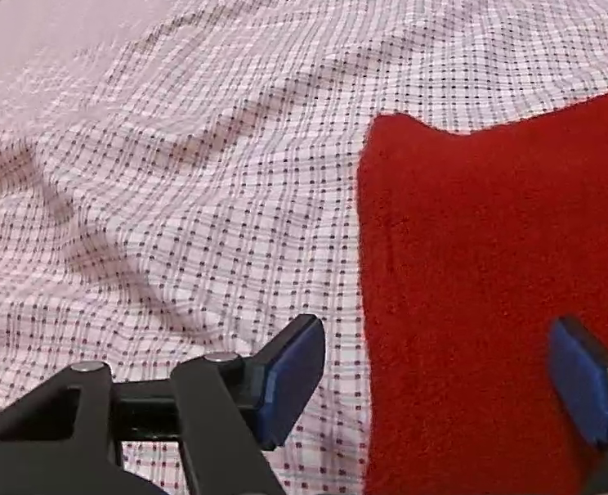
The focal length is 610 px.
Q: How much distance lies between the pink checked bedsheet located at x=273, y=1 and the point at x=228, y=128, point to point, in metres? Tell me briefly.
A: Roughly 0.201 m.
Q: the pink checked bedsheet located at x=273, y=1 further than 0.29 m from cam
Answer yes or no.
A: yes
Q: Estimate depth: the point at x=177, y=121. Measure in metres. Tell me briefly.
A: 0.335 m.
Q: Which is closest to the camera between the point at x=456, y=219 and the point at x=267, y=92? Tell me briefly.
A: The point at x=456, y=219 is closer to the camera.
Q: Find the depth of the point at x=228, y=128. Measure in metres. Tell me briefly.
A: Depth: 0.326 m.
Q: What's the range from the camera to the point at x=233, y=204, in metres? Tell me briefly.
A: Its depth is about 0.273 m.
